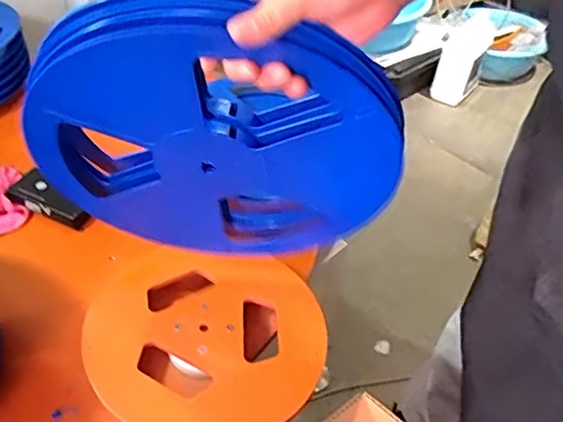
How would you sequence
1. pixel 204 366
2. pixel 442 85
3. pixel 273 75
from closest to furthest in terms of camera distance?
pixel 273 75 < pixel 204 366 < pixel 442 85

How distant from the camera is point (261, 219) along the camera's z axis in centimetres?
62.1

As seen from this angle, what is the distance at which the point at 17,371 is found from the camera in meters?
0.629

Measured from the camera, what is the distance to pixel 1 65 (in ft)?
3.054

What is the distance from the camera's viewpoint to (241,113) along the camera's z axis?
48.9 cm

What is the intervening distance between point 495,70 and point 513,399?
1.628m

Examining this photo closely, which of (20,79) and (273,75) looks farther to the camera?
(20,79)

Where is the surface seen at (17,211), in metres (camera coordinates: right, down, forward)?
(-0.383, 0.001, 0.801)

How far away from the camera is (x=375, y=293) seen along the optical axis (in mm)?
1545

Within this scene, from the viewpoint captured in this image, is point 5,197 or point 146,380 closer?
point 146,380

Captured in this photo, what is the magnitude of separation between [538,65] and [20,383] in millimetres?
1888

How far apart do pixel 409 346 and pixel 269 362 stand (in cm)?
66.2

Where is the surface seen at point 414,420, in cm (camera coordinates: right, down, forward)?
(22.1, 35.3, 102.3)

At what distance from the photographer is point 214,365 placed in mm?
634

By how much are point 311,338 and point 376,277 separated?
3.090ft

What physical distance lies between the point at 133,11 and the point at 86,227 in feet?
1.576

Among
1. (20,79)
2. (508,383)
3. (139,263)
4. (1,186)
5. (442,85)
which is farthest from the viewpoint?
(442,85)

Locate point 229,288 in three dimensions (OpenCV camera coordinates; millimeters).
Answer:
(-64, 95, 705)

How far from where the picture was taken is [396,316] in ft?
4.893

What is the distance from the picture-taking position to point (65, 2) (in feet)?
4.042

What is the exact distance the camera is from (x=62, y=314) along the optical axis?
2.198 ft

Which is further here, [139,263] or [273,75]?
[139,263]

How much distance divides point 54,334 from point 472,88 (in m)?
1.604
